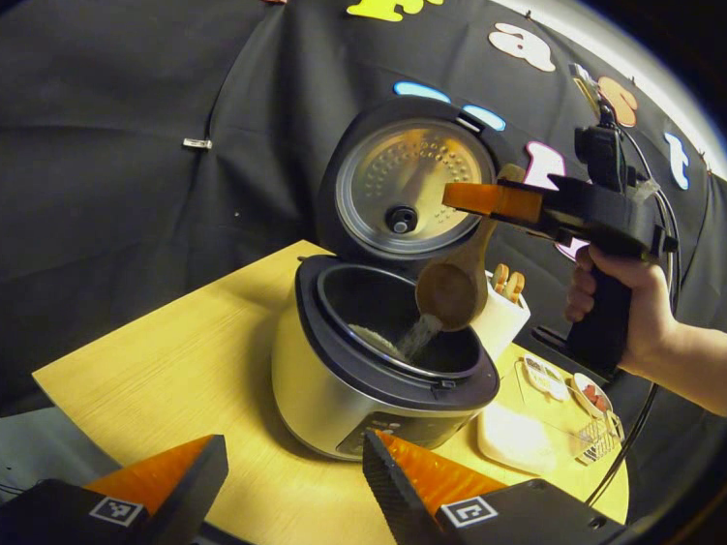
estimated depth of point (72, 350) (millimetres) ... 534
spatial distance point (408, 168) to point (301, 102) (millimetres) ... 647
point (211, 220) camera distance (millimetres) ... 870
